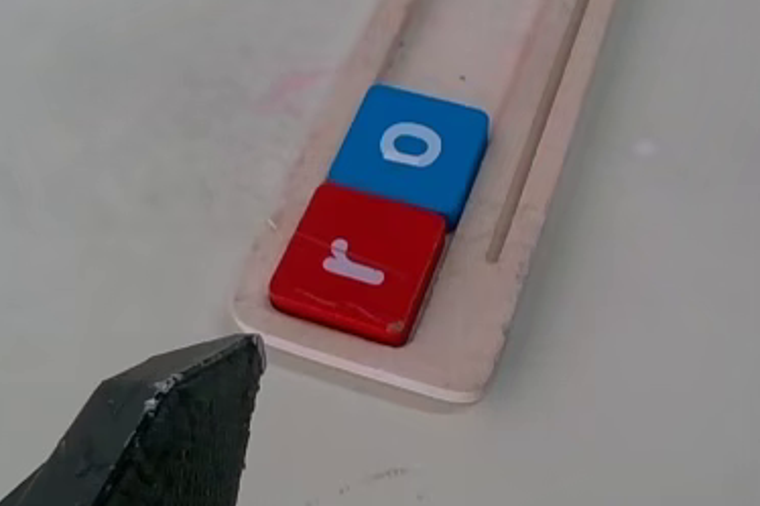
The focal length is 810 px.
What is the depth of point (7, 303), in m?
0.18
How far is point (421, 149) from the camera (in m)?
0.19
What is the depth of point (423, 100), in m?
0.20
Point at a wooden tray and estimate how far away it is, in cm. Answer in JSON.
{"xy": [490, 21], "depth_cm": 22.2}
